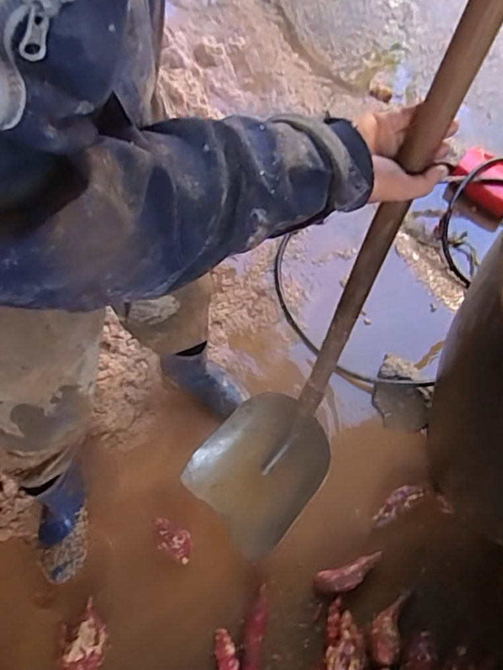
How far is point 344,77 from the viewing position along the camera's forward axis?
1.785 meters

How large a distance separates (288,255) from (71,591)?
975mm

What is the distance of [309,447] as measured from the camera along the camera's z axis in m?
0.983

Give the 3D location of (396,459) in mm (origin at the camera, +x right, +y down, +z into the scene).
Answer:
(357, 308, 1207)

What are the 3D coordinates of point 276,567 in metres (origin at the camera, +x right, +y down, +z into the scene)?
(0.056, 0.524, 1.101)

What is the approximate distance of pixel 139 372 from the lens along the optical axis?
4.102 ft

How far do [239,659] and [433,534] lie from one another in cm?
52.3

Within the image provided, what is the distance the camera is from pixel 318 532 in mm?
1143

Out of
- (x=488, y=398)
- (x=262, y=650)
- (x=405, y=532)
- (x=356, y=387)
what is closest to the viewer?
(x=488, y=398)

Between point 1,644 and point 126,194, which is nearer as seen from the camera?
point 126,194

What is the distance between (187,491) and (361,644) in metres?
0.499

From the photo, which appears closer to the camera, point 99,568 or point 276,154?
point 276,154

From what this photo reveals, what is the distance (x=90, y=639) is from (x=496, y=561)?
0.895 metres

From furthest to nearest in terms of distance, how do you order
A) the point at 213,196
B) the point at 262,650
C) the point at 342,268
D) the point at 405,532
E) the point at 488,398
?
the point at 342,268 → the point at 405,532 → the point at 262,650 → the point at 488,398 → the point at 213,196

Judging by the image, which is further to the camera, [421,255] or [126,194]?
[421,255]

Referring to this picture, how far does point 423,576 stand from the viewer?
1075 millimetres

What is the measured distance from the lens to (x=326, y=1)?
6.144 ft

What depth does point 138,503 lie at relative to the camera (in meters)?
1.165

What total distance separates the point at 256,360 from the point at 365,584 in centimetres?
58.5

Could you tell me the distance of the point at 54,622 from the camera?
1048mm

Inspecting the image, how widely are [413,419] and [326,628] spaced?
526mm

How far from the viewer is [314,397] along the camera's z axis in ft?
2.842

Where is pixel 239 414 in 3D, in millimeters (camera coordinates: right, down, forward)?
(-24, 169, 1057)
